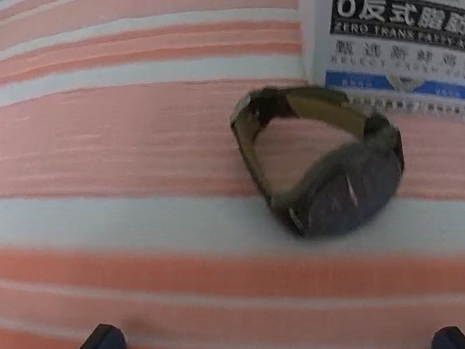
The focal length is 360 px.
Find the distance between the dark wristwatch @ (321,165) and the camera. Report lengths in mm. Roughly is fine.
106 mm.

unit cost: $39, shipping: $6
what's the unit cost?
$39

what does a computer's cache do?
It keeps frequently used data close at hand so it can be accessed faster.

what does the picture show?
A wristwatch with a dark face and an olive-green strap lies on striped cloth, near a white package with printed text.

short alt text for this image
Dark wristwatch on striped fabric

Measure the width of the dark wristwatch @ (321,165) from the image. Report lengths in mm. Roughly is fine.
52 mm.

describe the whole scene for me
A dark watch with a greenish band sits on a cloth with pink, orange and white stripes. Behind it at the top right is part of a white package with Chinese and English text and a blue band. Two dark tips, probably the gripper's, poke in at the bottom edge.

